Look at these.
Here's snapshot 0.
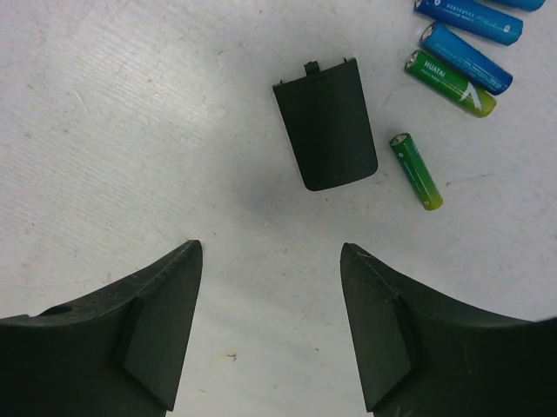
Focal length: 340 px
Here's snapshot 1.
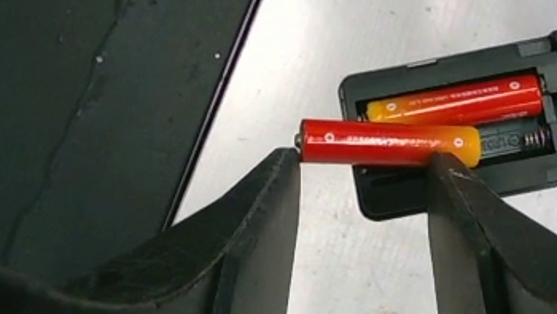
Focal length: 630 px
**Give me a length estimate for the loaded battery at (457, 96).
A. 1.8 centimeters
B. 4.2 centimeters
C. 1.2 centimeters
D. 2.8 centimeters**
B

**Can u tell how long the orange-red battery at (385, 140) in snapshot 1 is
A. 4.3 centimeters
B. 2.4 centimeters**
A

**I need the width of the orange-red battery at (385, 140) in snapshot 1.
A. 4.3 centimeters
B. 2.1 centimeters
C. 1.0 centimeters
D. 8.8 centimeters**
C

